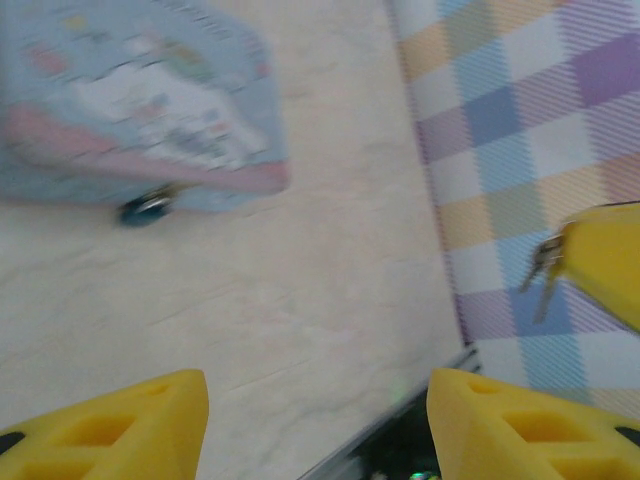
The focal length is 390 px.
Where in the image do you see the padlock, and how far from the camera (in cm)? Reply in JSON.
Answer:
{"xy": [148, 206], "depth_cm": 24.7}

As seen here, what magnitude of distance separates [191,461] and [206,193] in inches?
7.94

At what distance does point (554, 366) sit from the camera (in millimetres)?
658

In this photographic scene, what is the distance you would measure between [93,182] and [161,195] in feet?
0.147

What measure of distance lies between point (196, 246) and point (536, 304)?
608 millimetres

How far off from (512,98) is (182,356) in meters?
0.686

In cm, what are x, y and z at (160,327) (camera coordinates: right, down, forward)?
(-10.7, 6.0, 27.2)

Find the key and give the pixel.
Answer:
[547, 291]

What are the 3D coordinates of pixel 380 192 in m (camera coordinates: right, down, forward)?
(0.095, -0.070, 0.566)

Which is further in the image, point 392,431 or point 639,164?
point 639,164

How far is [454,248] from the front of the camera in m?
0.756

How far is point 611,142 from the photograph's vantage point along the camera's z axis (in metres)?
0.601

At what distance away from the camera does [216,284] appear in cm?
31.5

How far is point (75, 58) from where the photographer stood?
189mm

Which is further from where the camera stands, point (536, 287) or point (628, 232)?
point (536, 287)

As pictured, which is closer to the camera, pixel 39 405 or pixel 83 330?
pixel 39 405

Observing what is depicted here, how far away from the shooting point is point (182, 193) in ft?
0.834

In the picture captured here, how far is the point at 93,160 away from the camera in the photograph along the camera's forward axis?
18.6cm

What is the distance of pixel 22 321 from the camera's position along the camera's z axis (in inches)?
8.35
